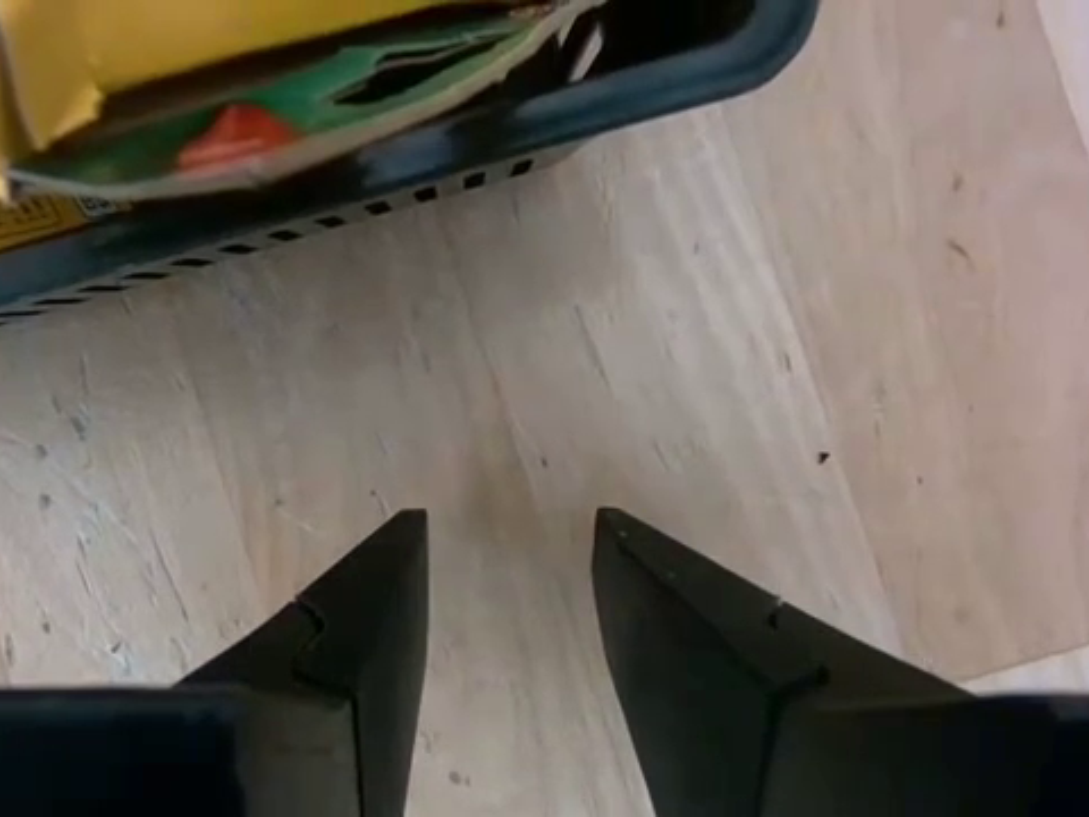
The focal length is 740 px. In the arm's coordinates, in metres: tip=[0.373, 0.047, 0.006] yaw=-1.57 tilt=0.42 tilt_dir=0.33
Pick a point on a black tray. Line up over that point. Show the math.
Black tray: at (693, 53)
Going straight down, the gripper lands at: (510, 532)
Error right in the image ≈ 0.018 m
Error up in the image ≈ 0.049 m
Image right, in the arm's axes = (cos(yaw), sin(yaw)) = (cos(-1.57), sin(-1.57)) = (0.001, -1.000)
Image up, in the arm's axes = (-sin(yaw), cos(yaw)) = (1.000, 0.001)
Move = error right × image right + error up × image up = 0.018 × (0.001, -1.000) + 0.049 × (1.000, 0.001) = (0.049, -0.018) m
New position = tip + move = (0.373, 0.047) + (0.049, -0.018) = (0.422, 0.029) m
Distance to move = √(0.049² + (-0.018)²) = 0.052 m
Lined up before the move (within 0.02 m)? 0.052 ≥ 0.02, so no
